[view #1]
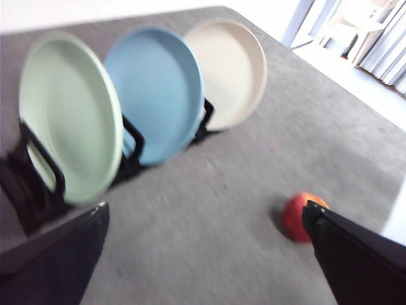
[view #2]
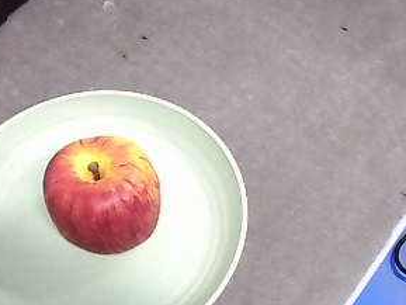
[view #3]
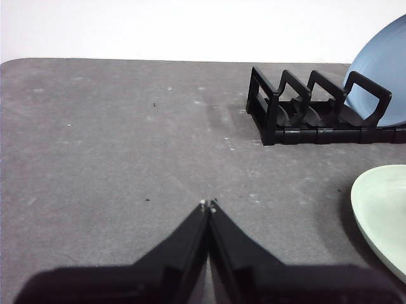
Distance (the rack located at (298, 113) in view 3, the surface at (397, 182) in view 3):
14.8 centimetres
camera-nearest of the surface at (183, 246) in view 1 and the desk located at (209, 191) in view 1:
the surface at (183, 246) in view 1
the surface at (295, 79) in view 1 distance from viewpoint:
85.6 centimetres
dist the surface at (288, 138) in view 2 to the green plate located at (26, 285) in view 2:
21.6 centimetres
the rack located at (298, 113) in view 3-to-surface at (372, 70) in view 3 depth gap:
8.7 centimetres
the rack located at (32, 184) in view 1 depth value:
38.8 centimetres
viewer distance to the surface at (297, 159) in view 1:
61.7 centimetres
